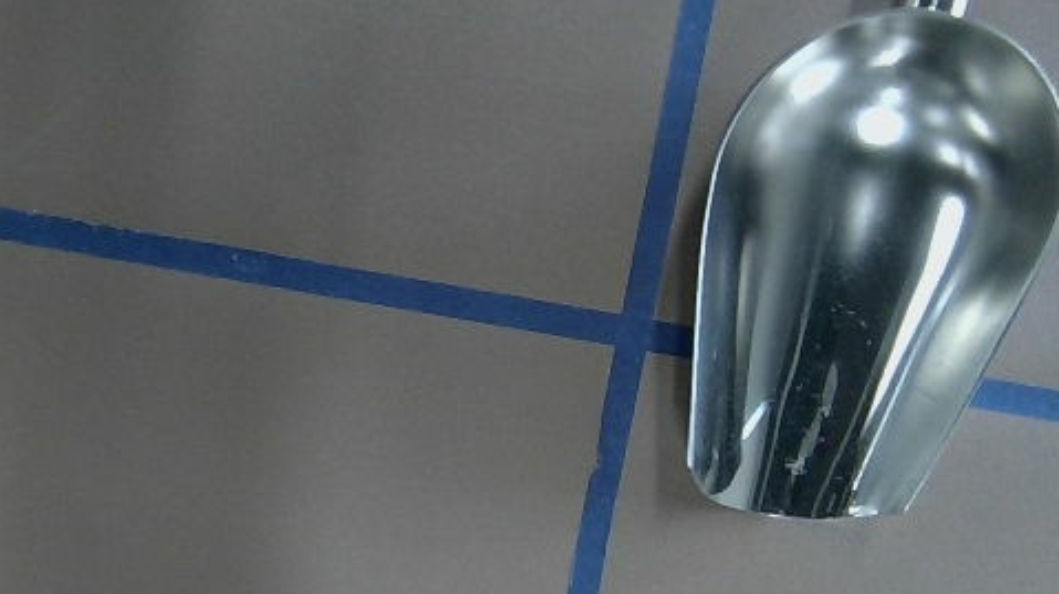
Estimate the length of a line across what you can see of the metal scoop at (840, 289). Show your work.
True size ≈ 14.5 cm
Endpoints: (739, 509), (965, 21)
Apparent size = √((965 - 739)² + (509 - 21)²) = 538 px
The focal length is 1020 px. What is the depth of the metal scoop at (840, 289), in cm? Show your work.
Distance from the camera = focal length · true size / apparent size = 1020 · 14.5 / 538 = 27.5 cm
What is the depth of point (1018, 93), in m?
0.271
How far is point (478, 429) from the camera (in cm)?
31.9
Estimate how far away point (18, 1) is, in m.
0.304
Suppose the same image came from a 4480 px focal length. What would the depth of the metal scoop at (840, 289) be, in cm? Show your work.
Distance from the camera = focal length · true size / apparent size = 4480 · 14.5 / 538 = 120.7 cm
